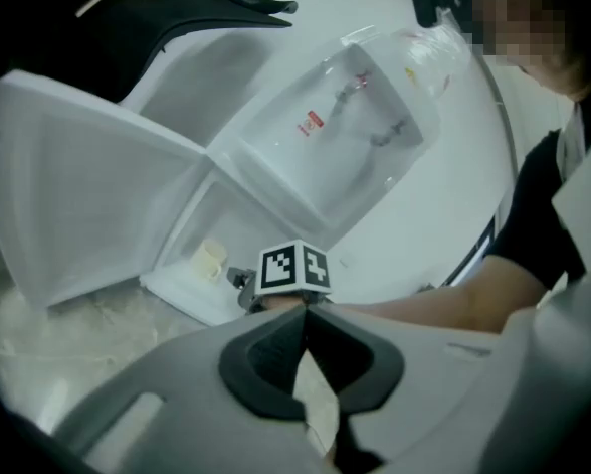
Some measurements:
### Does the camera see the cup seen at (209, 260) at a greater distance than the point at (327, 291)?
yes

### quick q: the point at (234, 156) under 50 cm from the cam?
yes

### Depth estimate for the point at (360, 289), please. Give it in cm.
roughly 95.3 cm

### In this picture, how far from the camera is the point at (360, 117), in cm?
roughly 22.2 cm

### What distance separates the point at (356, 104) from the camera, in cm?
roughly 21.1 cm

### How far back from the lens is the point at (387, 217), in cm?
roughly 77.2 cm

